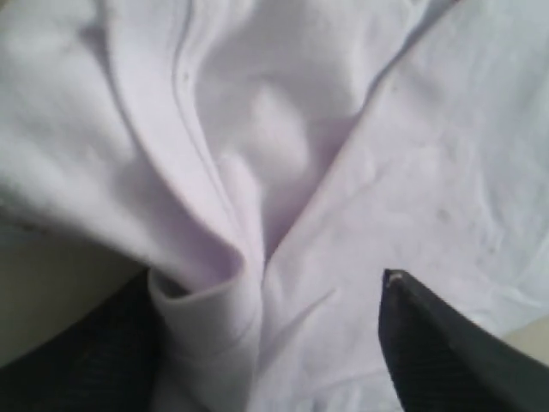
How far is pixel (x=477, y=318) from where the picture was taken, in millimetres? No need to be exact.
around 187 mm
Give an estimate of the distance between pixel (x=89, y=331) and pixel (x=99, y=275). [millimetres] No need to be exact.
around 30 mm
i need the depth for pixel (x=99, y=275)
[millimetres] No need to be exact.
around 110 mm
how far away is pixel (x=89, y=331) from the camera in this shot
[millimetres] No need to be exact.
around 83 mm
